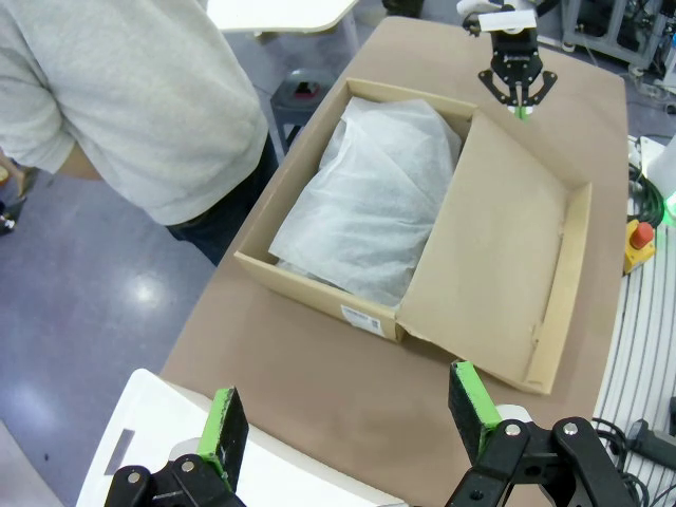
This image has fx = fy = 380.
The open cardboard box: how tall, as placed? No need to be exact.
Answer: It's 12 cm tall.
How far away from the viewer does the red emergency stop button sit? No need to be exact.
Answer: Around 51 cm.
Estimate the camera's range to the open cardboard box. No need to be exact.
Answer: The depth is 44 cm.
